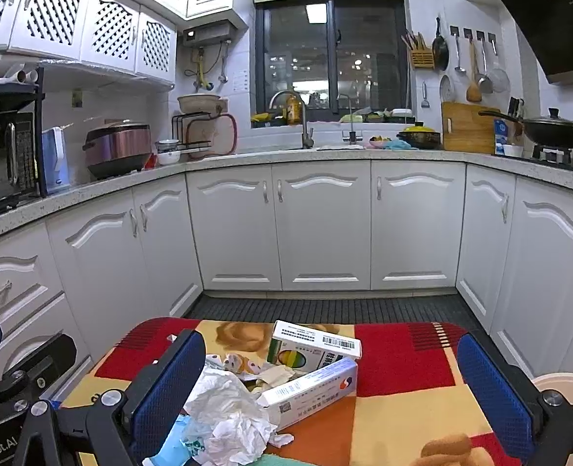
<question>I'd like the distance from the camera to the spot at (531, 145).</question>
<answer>The depth is 113.0 centimeters.</answer>
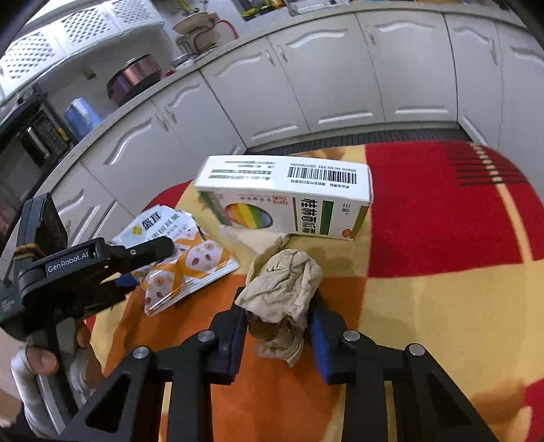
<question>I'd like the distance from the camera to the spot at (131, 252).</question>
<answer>The depth is 14.6 centimeters.</answer>
